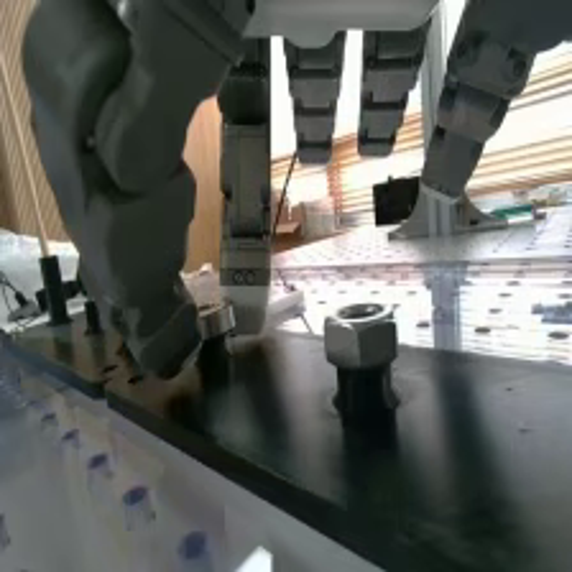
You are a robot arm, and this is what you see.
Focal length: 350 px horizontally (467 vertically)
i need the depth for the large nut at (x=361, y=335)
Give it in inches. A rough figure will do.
3
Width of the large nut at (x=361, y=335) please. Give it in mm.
17
